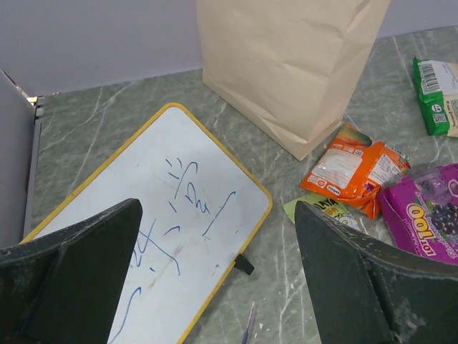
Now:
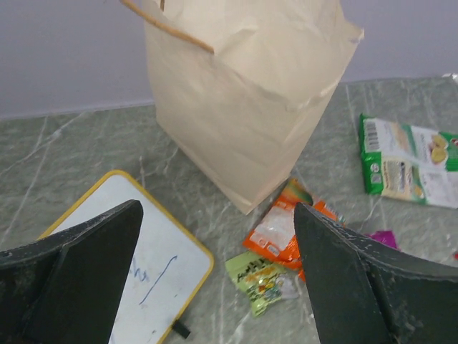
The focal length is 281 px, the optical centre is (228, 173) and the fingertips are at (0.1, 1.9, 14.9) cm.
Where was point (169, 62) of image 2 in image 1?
out of view
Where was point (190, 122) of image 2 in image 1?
[242, 51]
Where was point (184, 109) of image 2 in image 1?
[236, 37]
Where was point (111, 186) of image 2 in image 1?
[166, 121]
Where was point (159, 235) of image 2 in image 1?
[217, 169]
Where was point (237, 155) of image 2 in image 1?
[294, 72]
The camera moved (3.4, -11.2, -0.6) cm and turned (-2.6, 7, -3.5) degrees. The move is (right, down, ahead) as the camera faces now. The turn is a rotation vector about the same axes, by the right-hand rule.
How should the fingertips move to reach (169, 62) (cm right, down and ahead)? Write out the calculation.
In image 1: out of view, so can't triangulate
Depth ≈ 30.8 cm
Right of the camera = (x - centre x) × depth / focal length = (169 - 228) × 30.8 / 281 = -6.5 cm
Down from the camera = (y - centre y) × depth / focal length = (62 - 173) × 30.8 / 281 = -12.2 cm
From the fingertips = (right, down, depth) - fingertips = (-6.5, -12.2, 30.8) - (0.1, 1.9, 14.9) = (-6.6, -14.1, 15.9) cm
Between the fingers? no
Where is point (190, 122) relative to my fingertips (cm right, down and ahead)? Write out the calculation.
In image 1: (242, 51)
Lens distortion: small
With the camera's turn undone = (242, 51) rotated by (2.6, -7, 3.5) degrees = (216, 36)
Parallax in y = 36 - 122 = -86 px
Pixels from centre = 36 - 173 = -137 px
Depth = (focal length × move down - pixels from centre × move ahead) / parallax = (281 × (-11.2) - (-137) × (-0.6)) / (-86) = (-3147.2 - 82.2) / (-86) = -3229.4 / (-86) = 37.6 cm
Right of the camera = (x - centre x) × depth / focal length = (190 - 228) × 37.6 / 281 = -5.1 cm
Down from the camera = (y - centre y) × depth / focal length = (122 - 173) × 37.6 / 281 = -6.8 cm
From the fingertips = (right, down, depth) - fingertips = (-5.1, -6.8, 37.6) - (0.1, 1.9, 14.9) = (-5.2, -8.7, 22.7) cm
Between the fingers? no
